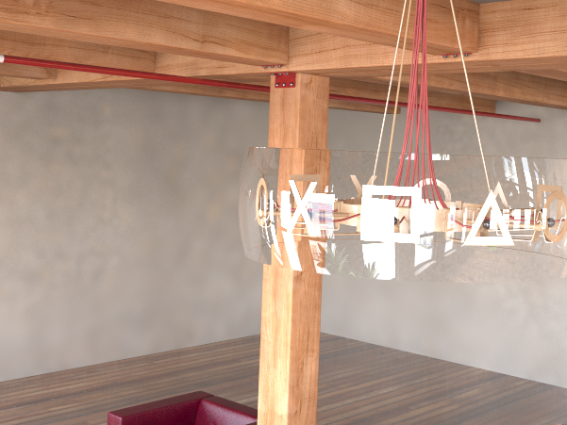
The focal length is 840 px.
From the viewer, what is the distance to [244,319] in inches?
460

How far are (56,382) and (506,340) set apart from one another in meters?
5.11

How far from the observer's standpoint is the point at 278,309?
5721mm

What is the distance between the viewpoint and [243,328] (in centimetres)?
1169

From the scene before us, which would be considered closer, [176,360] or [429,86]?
[429,86]

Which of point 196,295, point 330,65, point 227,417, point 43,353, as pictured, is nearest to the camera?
point 330,65

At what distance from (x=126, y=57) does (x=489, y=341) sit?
5942mm

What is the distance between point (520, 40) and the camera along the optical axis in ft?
13.8

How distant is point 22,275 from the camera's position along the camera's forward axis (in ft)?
30.8

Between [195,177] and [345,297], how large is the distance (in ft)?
8.93

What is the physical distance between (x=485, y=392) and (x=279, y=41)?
538 cm

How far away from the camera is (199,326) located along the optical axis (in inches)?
439

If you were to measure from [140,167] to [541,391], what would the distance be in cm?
536

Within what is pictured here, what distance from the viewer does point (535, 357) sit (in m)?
9.66

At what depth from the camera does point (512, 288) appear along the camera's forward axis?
9839 mm

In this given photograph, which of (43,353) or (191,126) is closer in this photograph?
(43,353)

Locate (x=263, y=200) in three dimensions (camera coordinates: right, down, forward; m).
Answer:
(-0.04, -0.03, 1.70)

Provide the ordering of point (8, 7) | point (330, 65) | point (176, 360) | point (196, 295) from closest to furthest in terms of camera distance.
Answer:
point (8, 7) → point (330, 65) → point (176, 360) → point (196, 295)

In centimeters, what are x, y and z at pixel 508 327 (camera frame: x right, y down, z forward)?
(269, 137, 989)

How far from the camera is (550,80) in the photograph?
7.89m

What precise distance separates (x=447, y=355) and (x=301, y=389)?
5.20 metres

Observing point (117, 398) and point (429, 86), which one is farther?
point (117, 398)

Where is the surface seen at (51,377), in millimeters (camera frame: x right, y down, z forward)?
(-2509, 1783, 9539)
